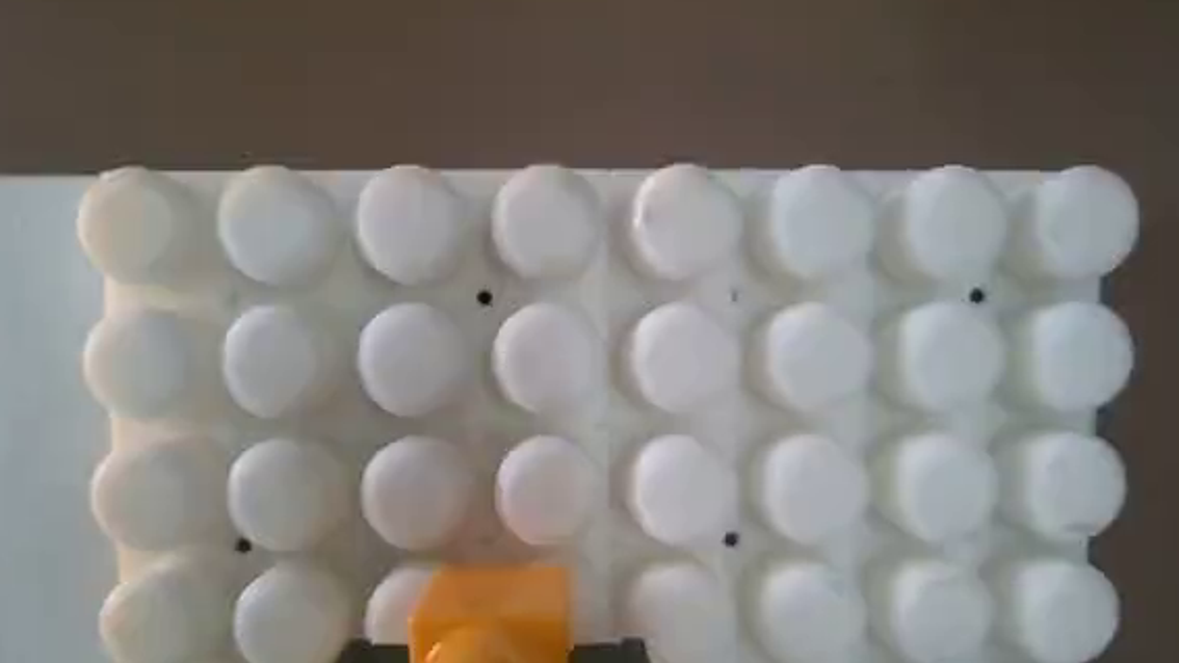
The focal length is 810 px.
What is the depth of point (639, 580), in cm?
19.4
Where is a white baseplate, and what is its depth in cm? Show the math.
Position in the image: (787, 406)
Edges: (102, 525), (1086, 539)
Apparent size = sqrt((1086 - 102)^2 + (539 - 525)^2) = 984 px
True size: about 23.5 cm
Distance = focal length * true size / apparent size = 810 * 23.5 / 984 = 19.3 cm
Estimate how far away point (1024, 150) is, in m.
0.221
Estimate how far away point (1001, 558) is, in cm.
20.0
